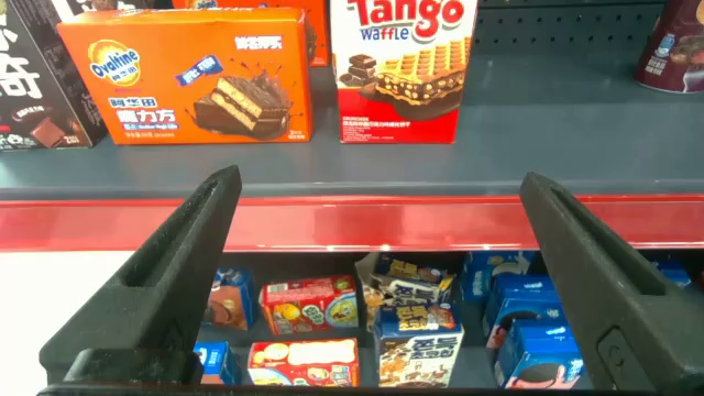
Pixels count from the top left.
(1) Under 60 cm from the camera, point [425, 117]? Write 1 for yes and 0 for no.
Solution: 1
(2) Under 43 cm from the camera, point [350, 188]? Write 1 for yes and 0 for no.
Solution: 1
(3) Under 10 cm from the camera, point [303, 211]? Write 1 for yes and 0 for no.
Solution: 0
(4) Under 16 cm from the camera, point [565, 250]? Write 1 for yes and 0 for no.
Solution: 1
